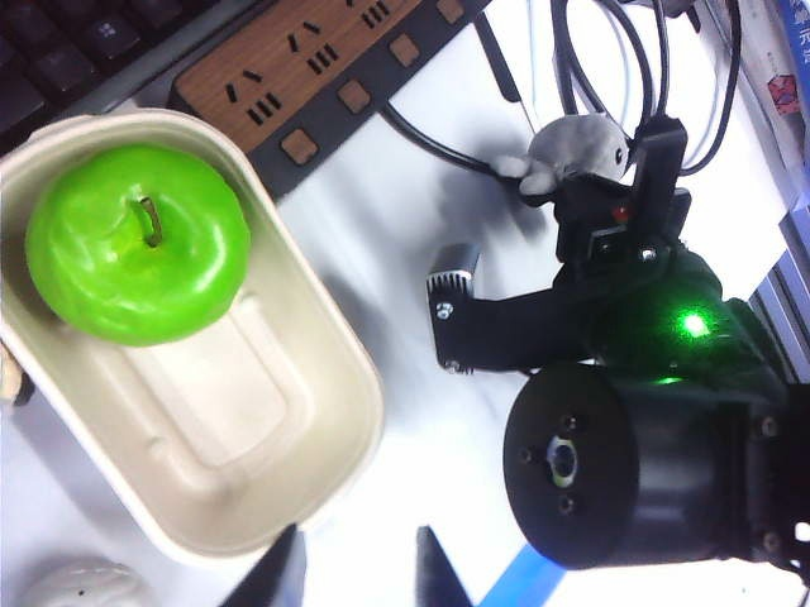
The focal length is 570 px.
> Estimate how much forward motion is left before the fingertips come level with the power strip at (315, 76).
Around 9.5 in.
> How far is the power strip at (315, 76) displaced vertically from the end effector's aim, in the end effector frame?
Up 1.6 in.
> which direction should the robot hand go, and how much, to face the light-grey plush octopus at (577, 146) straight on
Right 3.9 in, up 0.0 in.
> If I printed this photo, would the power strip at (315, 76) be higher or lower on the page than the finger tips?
Higher.
